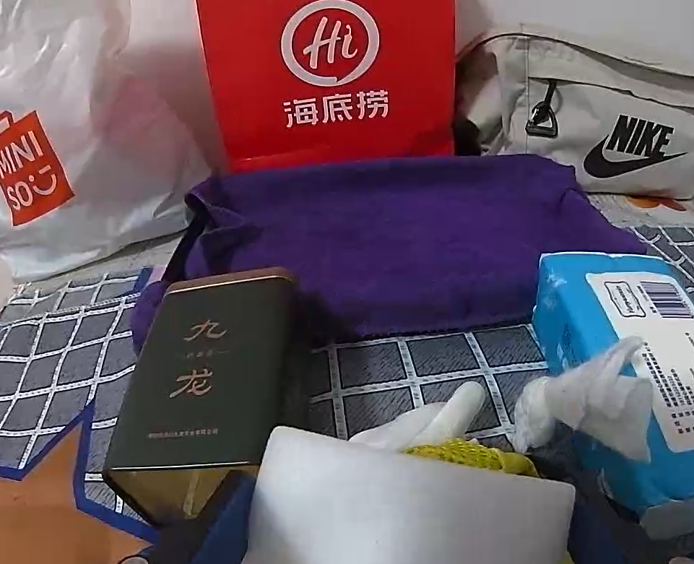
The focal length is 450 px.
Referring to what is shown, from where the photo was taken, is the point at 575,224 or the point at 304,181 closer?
the point at 575,224

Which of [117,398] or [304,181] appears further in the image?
[304,181]

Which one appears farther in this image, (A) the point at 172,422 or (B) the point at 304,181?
(B) the point at 304,181

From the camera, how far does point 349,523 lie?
0.092 meters

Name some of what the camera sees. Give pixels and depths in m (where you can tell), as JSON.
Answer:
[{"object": "dark tin", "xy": [204, 385], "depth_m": 0.172}, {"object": "purple towel", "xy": [399, 233], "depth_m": 0.362}, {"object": "blue tissue pack", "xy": [653, 378]}, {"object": "white sponge", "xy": [406, 544], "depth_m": 0.087}, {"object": "brown felt star", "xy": [32, 530]}]

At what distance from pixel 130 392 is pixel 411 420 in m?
0.127

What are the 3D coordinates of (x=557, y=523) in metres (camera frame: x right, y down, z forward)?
(0.048, 0.055, 0.083)

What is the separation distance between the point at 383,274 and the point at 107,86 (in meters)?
0.276

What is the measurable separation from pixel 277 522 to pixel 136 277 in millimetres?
320

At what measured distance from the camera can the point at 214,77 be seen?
1.217 ft

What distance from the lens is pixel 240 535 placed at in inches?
3.62

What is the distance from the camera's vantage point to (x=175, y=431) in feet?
0.507

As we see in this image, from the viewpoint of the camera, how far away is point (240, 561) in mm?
89

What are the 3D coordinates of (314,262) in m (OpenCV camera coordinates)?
(-0.025, -0.015, 0.339)

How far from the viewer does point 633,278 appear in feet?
0.682

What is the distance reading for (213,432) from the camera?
15.3 cm

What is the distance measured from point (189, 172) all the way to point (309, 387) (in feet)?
0.904

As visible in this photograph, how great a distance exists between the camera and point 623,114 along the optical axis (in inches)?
14.75
